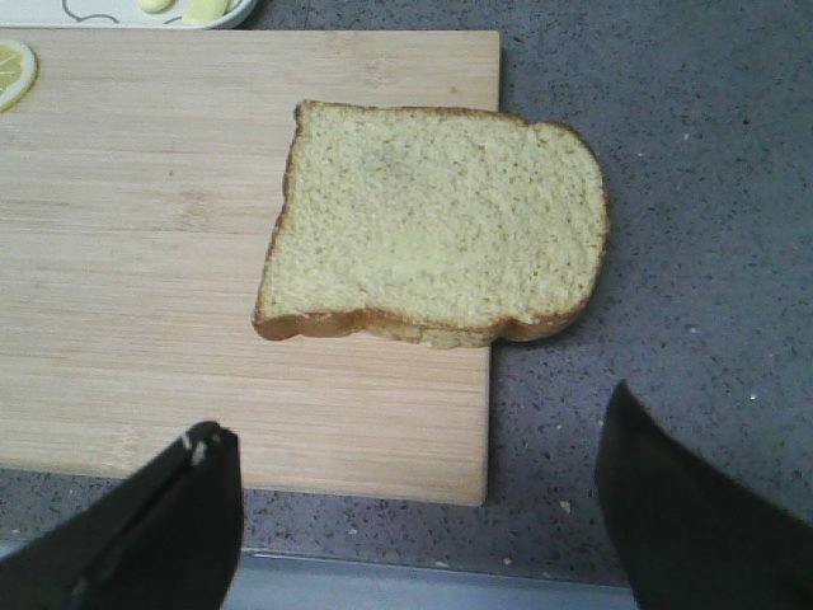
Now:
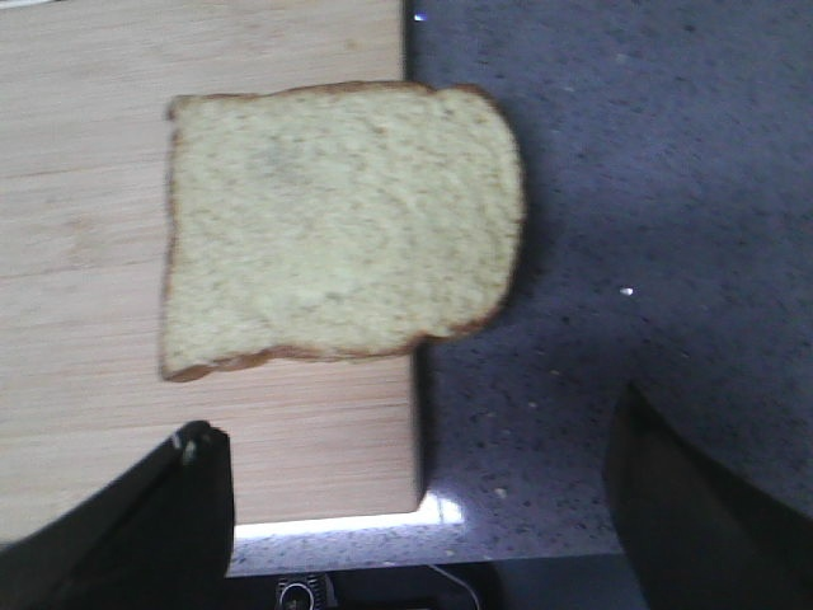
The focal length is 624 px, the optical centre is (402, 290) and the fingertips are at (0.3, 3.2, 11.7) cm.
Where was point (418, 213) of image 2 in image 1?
[511, 216]
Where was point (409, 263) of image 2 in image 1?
[500, 256]
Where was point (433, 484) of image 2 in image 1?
[496, 488]
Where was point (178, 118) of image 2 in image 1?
[303, 117]
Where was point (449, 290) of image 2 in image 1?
[536, 284]
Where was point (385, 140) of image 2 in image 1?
[484, 155]
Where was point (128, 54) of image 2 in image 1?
[261, 74]
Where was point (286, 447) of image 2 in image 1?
[357, 416]
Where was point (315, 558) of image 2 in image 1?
[363, 546]
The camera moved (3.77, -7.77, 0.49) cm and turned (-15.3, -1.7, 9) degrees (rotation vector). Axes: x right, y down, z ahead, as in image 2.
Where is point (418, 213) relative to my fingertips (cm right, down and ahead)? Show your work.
Same point in image 1: (511, 216)
Lens distortion: small
With the camera's turn undone = (511, 216) rotated by (15.3, 1.7, -9) degrees = (511, 17)
Disparity in y = 17 − 213 = -196 px
Pixels from centre = 17 − 290 = -273 px
Depth = (focal length × move down − pixels from centre × move ahead) ÷ disparity = (624 × (-7.77) − (-273) × 0.49) ÷ (-196) = (-4848.48 − (-133.77)) ÷ (-196) = -4714.71 ÷ (-196) = 24.1 cm
Right of the camera = (x − centre x) × depth ÷ focal length = (418 − 402) × 24.1 ÷ 624 = 0.6 cm
Down from the camera = (y − centre y) × depth ÷ focal length = (213 − 290) × 24.1 ÷ 624 = -3.0 cm
From the fingertips = (right, down, depth) − fingertips = (0.6, -3.0, 24.1) − (0.3, 3.2, 11.7) = (0.3, -6.2, 12.4) cm
Would the fingertips close on that exact spot? no
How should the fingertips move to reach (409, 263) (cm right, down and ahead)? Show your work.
Same point in image 1: (500, 256)
Lens distortion: small
With the camera's turn undone = (500, 256) rotated by (15.3, 1.7, -9) degrees = (505, 64)
Disparity in y = 64 − 263 = -199 px
Pixels from centre = 64 − 290 = -226 px
Depth = (focal length × move down − pixels from centre × move ahead) ÷ disparity = (624 × (-7.77) − (-226) × 0.49) ÷ (-199) = (-4848.48 − (-110.74)) ÷ (-199) = -4737.74 ÷ (-199) = 23.8 cm
Right of the camera = (x − centre x) × depth ÷ focal length = (409 − 402) × 23.8 ÷ 624 = 0.3 cm
Down from the camera = (y − centre y) × depth ÷ focal length = (263 − 290) × 23.8 ÷ 624 = -1.0 cm
From the fingertips = (right, down, depth) − fingertips = (0.3, -1.0, 23.8) − (0.3, 3.2, 11.7) = (0.0, -4.2, 12.1) cm
Would the fingertips close on that exact spot? no
